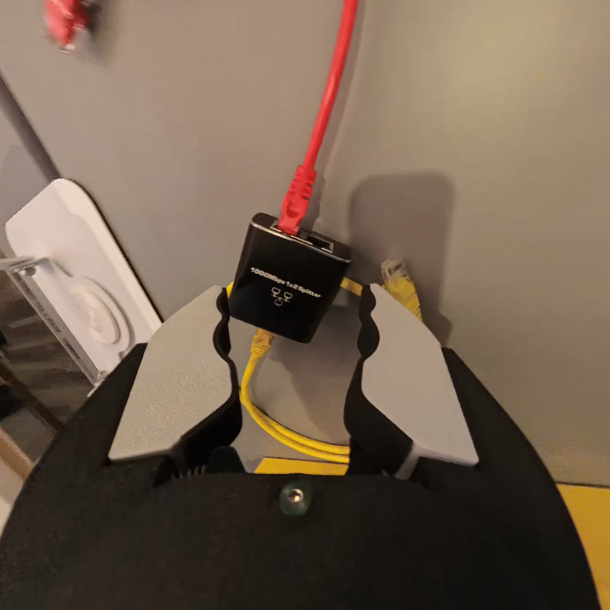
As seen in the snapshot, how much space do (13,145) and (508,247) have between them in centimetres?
35.6

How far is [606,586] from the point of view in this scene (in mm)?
123

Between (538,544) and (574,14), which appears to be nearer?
(538,544)

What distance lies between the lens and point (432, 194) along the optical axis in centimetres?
12.8

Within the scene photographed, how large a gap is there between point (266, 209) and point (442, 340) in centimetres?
12.6

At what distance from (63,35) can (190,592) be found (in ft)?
0.788

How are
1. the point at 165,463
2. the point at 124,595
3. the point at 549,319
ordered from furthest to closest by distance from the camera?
1. the point at 549,319
2. the point at 165,463
3. the point at 124,595

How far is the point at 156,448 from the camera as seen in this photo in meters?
0.060

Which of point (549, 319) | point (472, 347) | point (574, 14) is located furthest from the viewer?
point (472, 347)

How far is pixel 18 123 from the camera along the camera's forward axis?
8.10 inches

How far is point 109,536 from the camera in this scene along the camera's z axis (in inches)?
1.72

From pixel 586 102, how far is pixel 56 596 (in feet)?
0.605

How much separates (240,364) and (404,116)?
0.201 meters

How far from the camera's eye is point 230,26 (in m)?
0.128

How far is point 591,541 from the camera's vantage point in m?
0.139

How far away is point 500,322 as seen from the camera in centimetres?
14.2

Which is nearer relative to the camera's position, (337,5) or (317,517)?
(317,517)

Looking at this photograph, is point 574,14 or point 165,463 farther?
point 574,14

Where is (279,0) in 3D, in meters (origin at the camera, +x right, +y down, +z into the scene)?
(-0.011, -0.129, 0.117)

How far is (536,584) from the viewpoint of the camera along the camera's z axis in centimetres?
4.4

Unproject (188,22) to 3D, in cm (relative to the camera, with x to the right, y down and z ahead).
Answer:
(-5.7, -13.8, 13.3)

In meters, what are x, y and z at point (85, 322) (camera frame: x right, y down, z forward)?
(-0.228, 0.018, 0.282)

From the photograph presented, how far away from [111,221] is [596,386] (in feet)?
1.066
